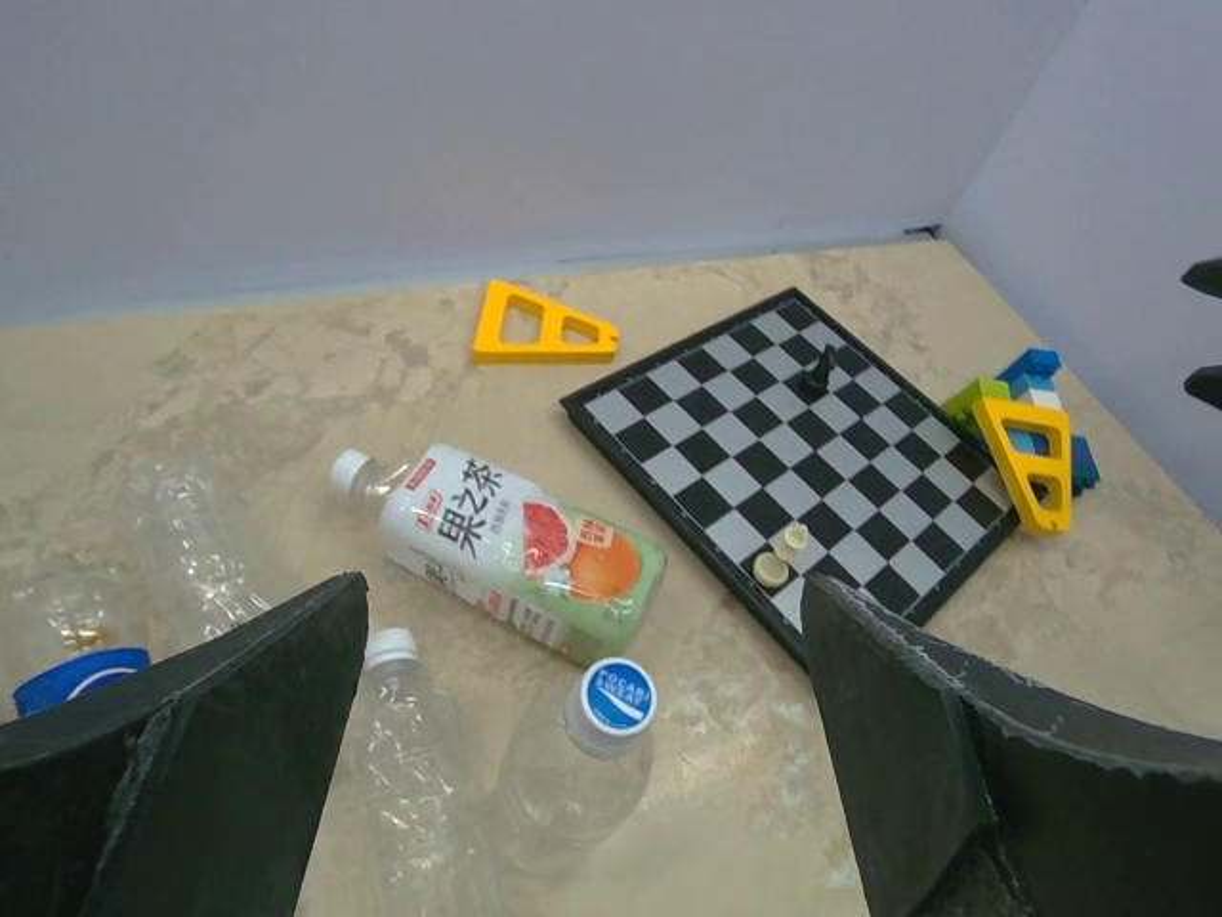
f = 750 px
- Check whether the chessboard seen at [711, 425] measures more than 76cm from side to side. Reply YES or NO.
- NO.
- How do the chessboard seen at [711, 425] and the white cap seen at [388, 644] compare, which is closer to the camera?
- The white cap.
